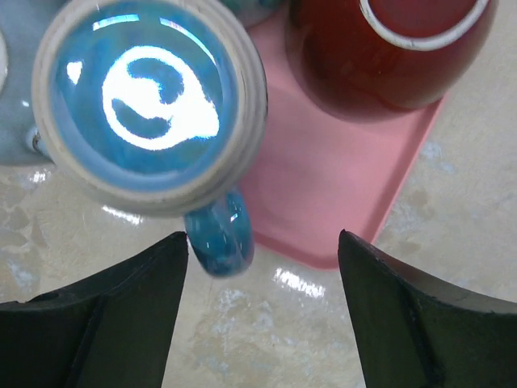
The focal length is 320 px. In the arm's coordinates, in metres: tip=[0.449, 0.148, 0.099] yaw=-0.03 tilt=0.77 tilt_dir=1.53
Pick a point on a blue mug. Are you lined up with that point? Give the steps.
Blue mug: at (149, 105)
Going straight down, the gripper lands at: (261, 211)
Error right in the picture ≈ -0.039 m
Error up in the picture ≈ 0.054 m
Picture right, in the arm's axes = (cos(yaw), sin(yaw)) = (cos(-0.03), sin(-0.03)) = (1.000, -0.030)
Picture up, in the arm's axes = (-sin(yaw), cos(yaw)) = (0.030, 1.000)
Move = error right × picture right + error up × picture up = -0.039 × (1.000, -0.030) + 0.054 × (0.030, 1.000) = (-0.037, 0.055) m
New position = tip + move = (0.449, 0.148) + (-0.037, 0.055) = (0.412, 0.203) m
Length of the move = √((-0.037)² + 0.055²) = 0.066 m
Lined up (within 0.02 m)? 0.066 ≥ 0.02, so no
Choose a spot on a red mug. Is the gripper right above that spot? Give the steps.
Red mug: at (388, 48)
Going straight down, the gripper lands at: (261, 211)
Error right in the picture ≈ 0.055 m
Error up in the picture ≈ 0.084 m
Picture right, in the arm's axes = (cos(yaw), sin(yaw)) = (cos(-0.03), sin(-0.03)) = (1.000, -0.030)
Picture up, in the arm's axes = (-sin(yaw), cos(yaw)) = (0.030, 1.000)
Move = error right × picture right + error up × picture up = 0.055 × (1.000, -0.030) + 0.084 × (0.030, 1.000) = (0.058, 0.082) m
New position = tip + move = (0.449, 0.148) + (0.058, 0.082) = (0.507, 0.230) m
Length of the move = √(0.058² + 0.082²) = 0.100 m
Lined up (within 0.02 m)? 0.100 ≥ 0.02, so no
